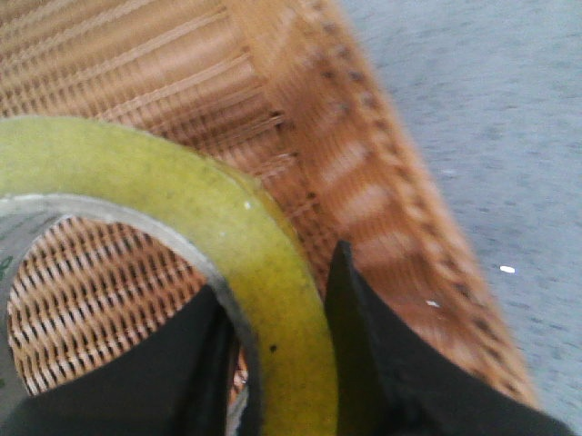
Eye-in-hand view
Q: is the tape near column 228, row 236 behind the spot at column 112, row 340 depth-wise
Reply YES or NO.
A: NO.
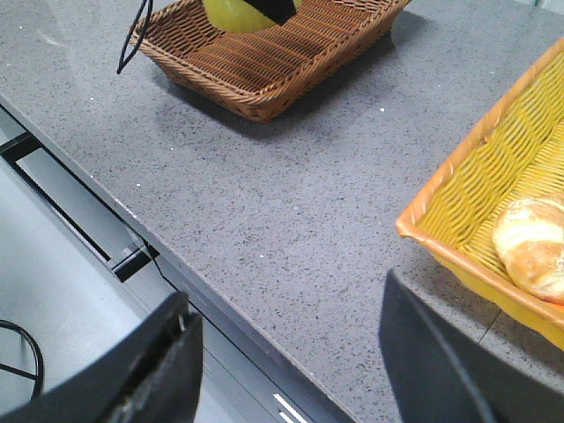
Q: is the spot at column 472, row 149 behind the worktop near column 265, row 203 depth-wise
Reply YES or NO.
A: NO.
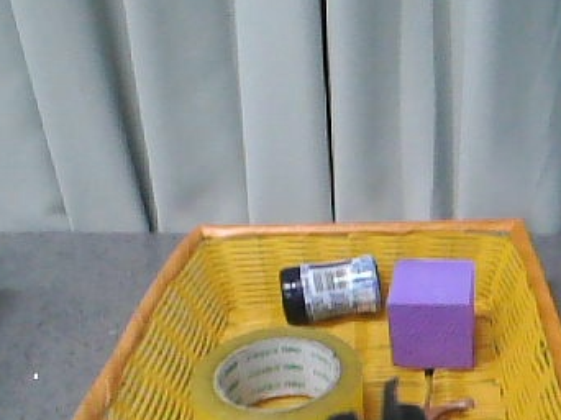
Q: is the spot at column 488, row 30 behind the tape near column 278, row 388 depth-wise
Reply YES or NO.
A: YES.
